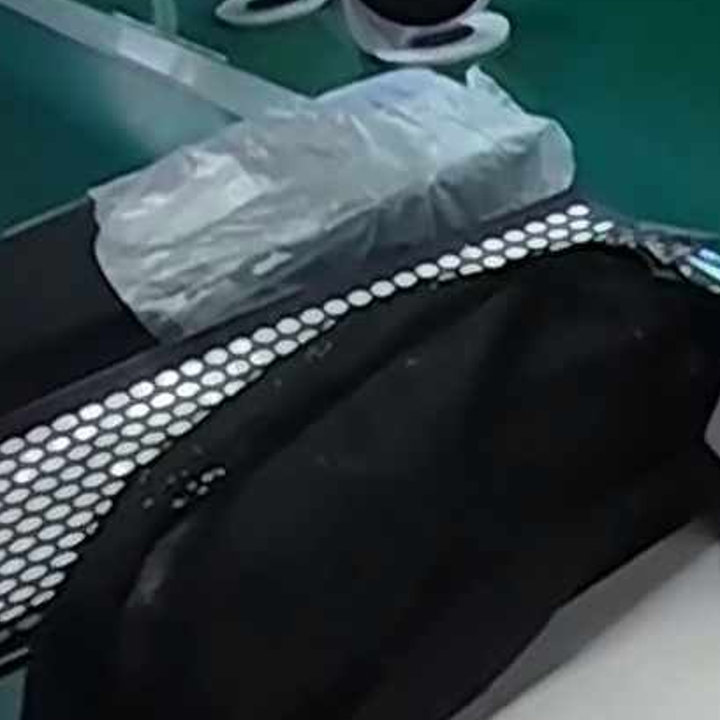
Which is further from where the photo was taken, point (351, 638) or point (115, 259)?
point (115, 259)

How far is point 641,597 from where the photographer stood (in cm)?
42.1

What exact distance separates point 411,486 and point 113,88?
1.441 metres

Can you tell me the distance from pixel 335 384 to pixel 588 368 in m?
0.078

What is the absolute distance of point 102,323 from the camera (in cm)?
58.4

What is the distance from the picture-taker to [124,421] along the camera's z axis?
0.561m

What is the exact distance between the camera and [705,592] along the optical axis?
0.414 meters

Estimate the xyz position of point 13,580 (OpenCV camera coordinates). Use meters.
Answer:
(-0.125, 0.080, 0.499)

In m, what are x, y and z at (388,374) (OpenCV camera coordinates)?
(0.008, 0.004, 0.401)

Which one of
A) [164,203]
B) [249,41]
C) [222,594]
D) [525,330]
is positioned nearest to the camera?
[222,594]

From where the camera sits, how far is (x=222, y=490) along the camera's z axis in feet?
1.253

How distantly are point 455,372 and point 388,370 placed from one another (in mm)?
20

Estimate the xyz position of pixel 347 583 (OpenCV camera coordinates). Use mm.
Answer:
(-3, 61, 374)

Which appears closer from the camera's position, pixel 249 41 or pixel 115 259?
pixel 115 259

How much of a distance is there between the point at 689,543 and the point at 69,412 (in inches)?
10.24

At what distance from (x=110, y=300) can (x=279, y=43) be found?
0.550 meters

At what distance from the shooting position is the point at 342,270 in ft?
1.995

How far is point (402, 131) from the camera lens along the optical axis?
65.5 cm

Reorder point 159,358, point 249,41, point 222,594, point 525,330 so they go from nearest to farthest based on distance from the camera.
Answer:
point 222,594 → point 525,330 → point 159,358 → point 249,41

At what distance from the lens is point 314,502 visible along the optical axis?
375 mm

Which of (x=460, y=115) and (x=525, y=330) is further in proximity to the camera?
(x=460, y=115)

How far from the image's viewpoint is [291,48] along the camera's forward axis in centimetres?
109.4

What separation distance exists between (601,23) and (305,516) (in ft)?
2.454
